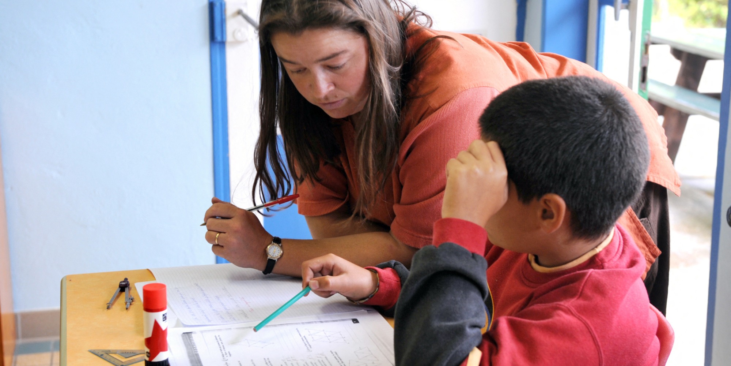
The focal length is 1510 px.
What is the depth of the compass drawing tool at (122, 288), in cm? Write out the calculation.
Opposite edges: (126, 277), (108, 308)
Actual size across the line of sight ≈ 5.4 cm
Size in the image = √((126 - 108)² + (308 - 277)²) = 36 px
Depth = focal length · actual size / size in the image = 1510 · 5.4 / 36 = 226.5 cm
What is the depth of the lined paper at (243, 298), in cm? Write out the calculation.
Opposite edges: (151, 270), (359, 309)
Actual size across the line of sight ≈ 31.6 cm
Size in the image = √((359 - 151)² + (309 - 270)²) = 212 px
Depth = focal length · actual size / size in the image = 1510 · 31.6 / 212 = 225.1 cm
